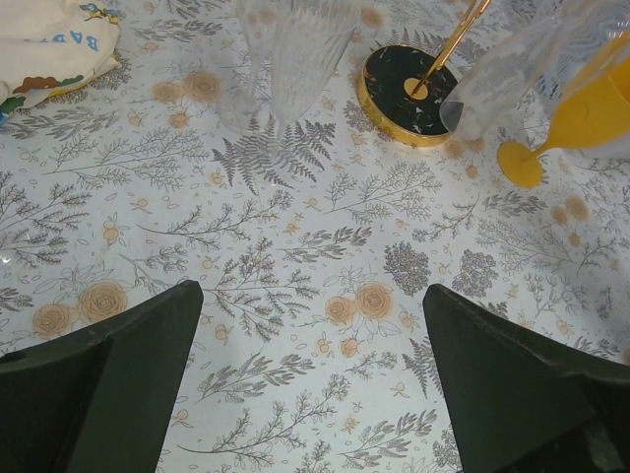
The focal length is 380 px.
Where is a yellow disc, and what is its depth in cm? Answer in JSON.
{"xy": [522, 168], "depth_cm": 54.1}
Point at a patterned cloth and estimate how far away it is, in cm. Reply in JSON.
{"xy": [128, 199], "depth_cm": 37.6}
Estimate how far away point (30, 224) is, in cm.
34.4
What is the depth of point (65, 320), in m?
0.33
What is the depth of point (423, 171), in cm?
49.0
